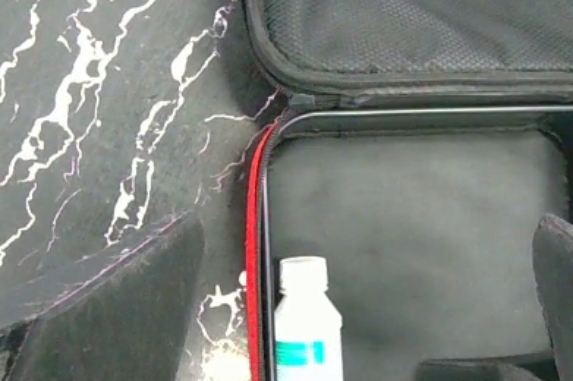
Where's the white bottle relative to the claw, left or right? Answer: Left.
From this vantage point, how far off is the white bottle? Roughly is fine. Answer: Approx. 34 centimeters.
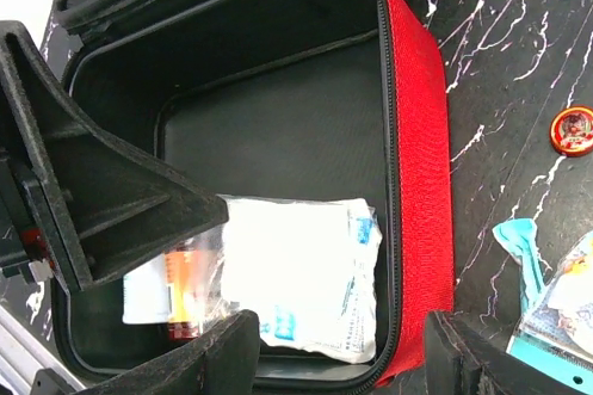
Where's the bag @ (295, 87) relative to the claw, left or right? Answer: Left.
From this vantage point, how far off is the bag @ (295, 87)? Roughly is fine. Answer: Approx. 33 centimeters.
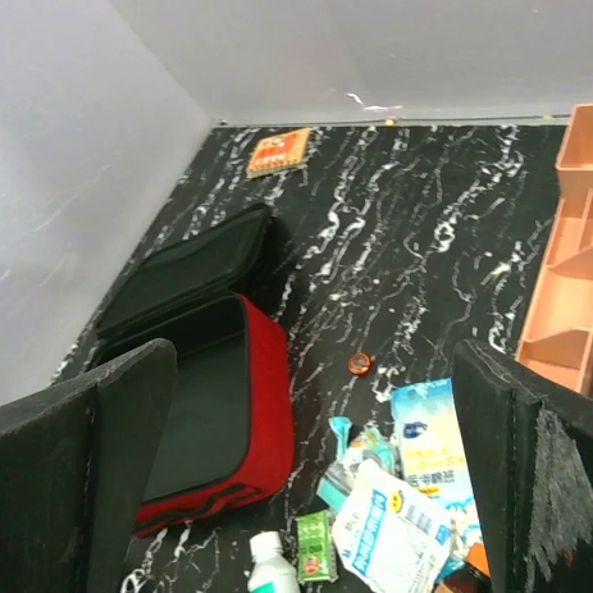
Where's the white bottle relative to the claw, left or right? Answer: Left.
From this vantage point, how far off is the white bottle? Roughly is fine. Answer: Approx. 46 centimeters.
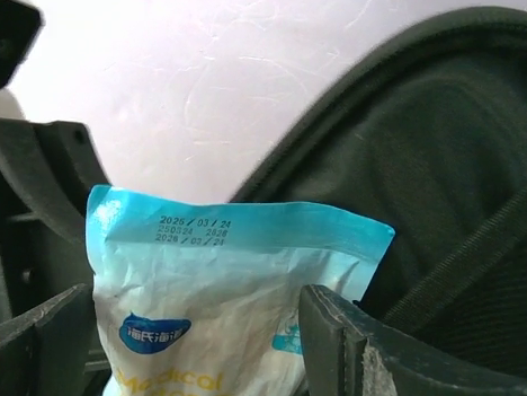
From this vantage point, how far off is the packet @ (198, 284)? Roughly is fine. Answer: Approx. 13 centimeters.
